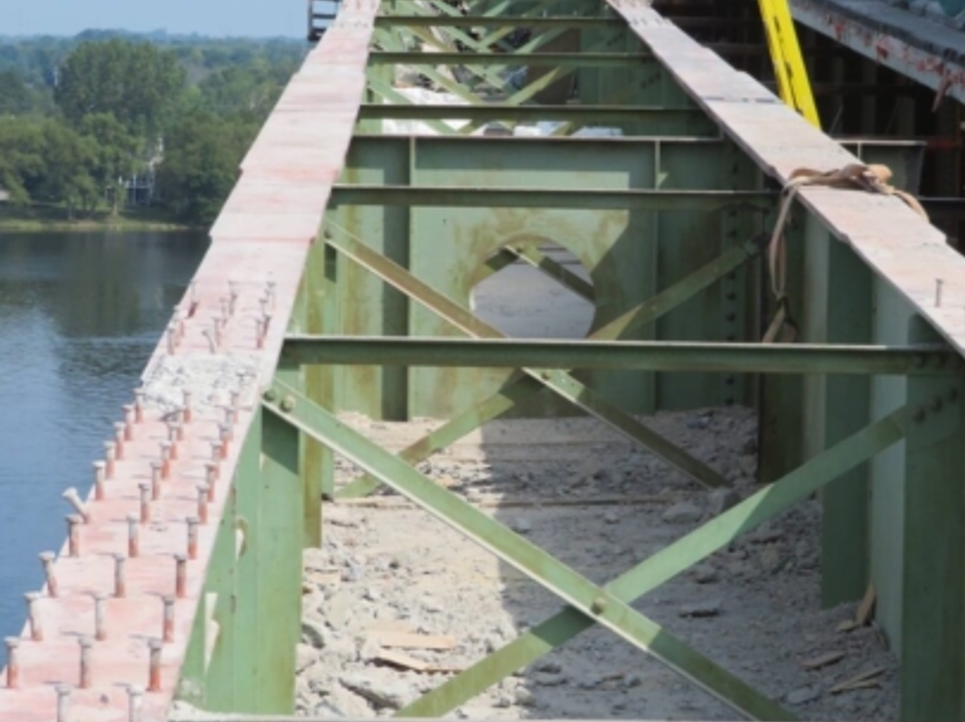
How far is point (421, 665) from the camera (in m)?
9.457
